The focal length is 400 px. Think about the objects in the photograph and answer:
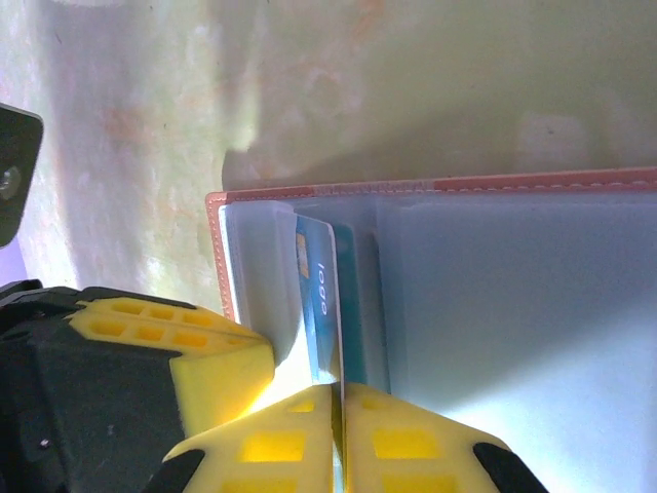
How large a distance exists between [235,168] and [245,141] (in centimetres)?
1.3

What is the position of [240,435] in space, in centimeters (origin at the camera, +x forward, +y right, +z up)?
(6.8, -1.6, -3.2)

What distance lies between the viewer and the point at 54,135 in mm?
294

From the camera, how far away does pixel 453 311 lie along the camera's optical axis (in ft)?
0.305

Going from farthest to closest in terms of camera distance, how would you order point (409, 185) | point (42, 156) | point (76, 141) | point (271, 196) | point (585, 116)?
point (42, 156)
point (76, 141)
point (271, 196)
point (409, 185)
point (585, 116)

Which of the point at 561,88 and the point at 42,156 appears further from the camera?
the point at 42,156

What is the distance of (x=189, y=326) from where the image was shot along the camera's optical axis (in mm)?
134

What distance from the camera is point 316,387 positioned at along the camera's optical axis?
0.087m

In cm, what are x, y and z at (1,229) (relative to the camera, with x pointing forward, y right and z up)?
(12.6, -10.5, 0.6)

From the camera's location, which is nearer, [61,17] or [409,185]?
[409,185]

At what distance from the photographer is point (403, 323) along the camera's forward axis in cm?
10.4

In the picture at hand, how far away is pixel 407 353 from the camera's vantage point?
0.344 ft

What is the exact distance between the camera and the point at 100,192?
0.844ft

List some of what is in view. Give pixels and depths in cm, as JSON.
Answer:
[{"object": "half-drawn blue card", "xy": [320, 308], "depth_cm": 10.8}]

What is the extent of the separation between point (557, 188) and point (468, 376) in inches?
1.81

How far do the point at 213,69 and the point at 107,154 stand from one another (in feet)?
0.410

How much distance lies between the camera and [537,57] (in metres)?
0.077
